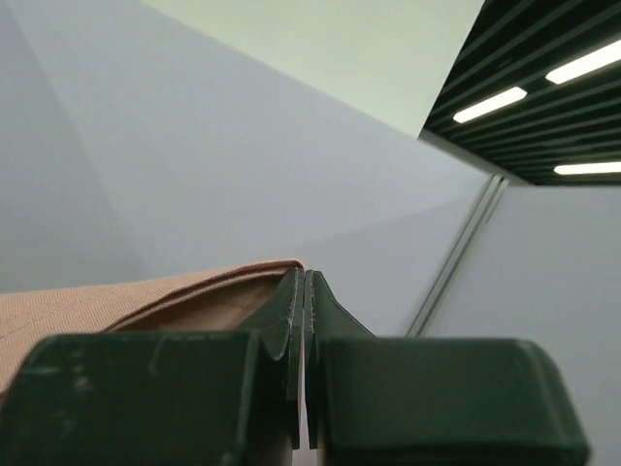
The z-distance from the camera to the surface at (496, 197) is 821mm.
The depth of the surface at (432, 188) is 824mm.
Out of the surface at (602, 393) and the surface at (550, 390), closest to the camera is the surface at (550, 390).
